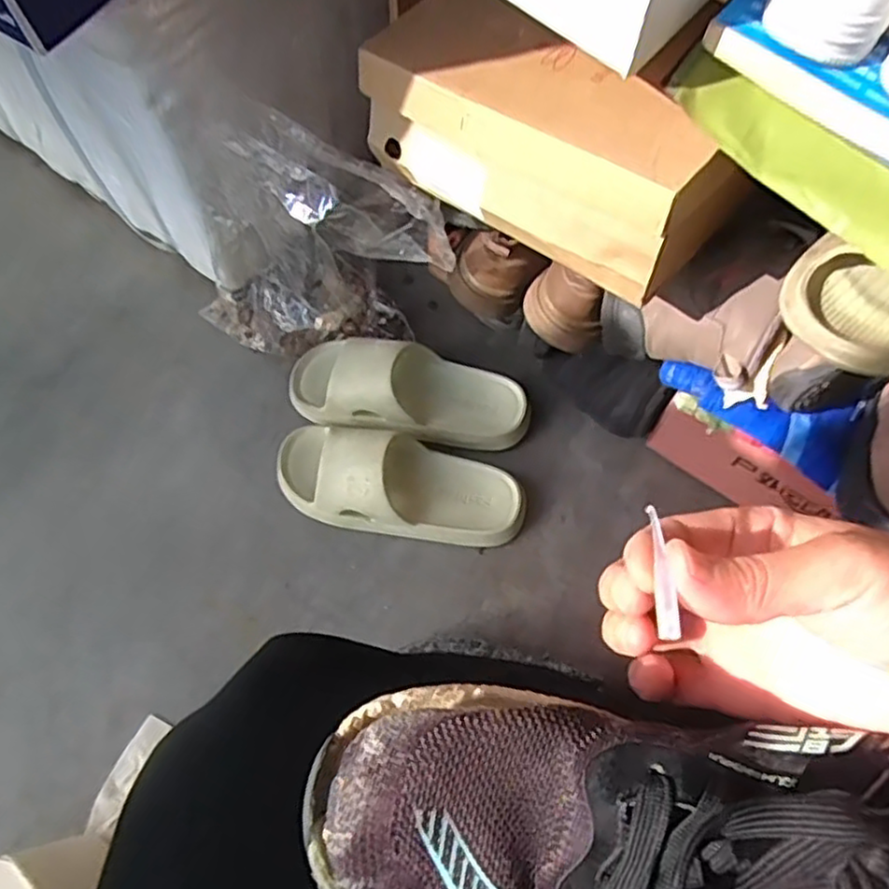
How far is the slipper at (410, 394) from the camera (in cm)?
73.9
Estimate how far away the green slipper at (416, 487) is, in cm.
71.4
